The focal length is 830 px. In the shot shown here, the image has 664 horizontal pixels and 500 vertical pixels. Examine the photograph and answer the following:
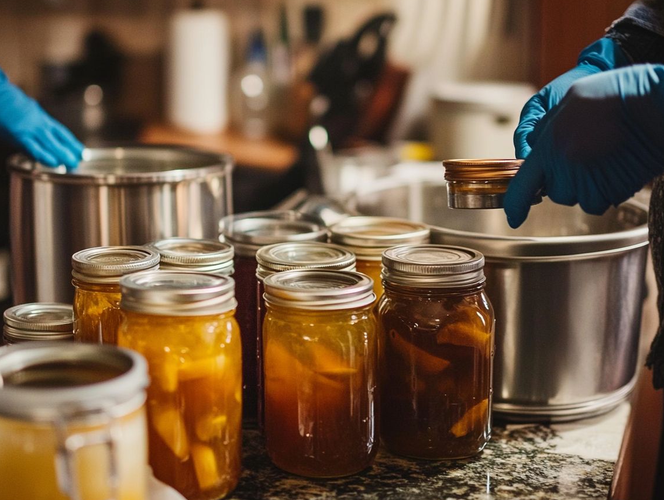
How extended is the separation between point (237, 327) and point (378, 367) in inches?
6.5

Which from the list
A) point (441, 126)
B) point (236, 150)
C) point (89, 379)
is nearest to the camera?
point (89, 379)

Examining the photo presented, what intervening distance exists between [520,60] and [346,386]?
213cm

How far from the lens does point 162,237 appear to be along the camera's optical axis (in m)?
1.08

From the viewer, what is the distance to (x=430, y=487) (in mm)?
832

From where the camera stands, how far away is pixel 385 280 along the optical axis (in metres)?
0.88

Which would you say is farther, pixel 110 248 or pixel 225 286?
pixel 110 248

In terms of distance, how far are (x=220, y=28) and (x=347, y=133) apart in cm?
71

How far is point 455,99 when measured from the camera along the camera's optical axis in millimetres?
2059

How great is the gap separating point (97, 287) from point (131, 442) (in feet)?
0.81

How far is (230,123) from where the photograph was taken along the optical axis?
3.11 meters

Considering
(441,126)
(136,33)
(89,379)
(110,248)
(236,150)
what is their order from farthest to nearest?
(136,33), (236,150), (441,126), (110,248), (89,379)

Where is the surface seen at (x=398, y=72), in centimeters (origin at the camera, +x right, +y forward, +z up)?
(22, 272, 58)

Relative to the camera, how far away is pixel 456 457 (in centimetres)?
89

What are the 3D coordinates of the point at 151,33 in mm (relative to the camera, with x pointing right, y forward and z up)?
(-704, 3232, 846)

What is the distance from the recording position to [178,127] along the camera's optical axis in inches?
117

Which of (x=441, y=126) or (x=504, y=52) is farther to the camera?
(x=504, y=52)

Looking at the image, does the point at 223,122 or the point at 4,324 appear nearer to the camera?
the point at 4,324

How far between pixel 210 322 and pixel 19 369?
0.17 m

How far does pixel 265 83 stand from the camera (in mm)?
2988

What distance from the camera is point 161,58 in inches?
128

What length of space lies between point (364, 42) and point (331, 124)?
35cm

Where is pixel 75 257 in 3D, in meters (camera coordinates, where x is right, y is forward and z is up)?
(-0.27, 0.86, -0.01)
